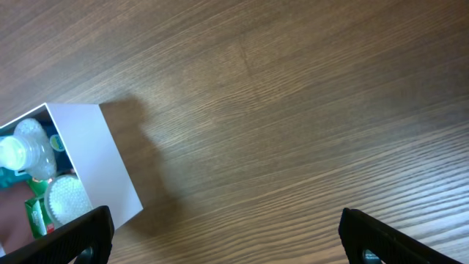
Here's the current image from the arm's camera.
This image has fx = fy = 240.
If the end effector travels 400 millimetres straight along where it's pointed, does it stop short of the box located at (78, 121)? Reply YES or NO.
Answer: NO
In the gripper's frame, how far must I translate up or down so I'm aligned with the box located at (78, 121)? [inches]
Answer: It's 2.2 inches down.
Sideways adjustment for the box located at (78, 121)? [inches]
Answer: Around 8.8 inches to the left.
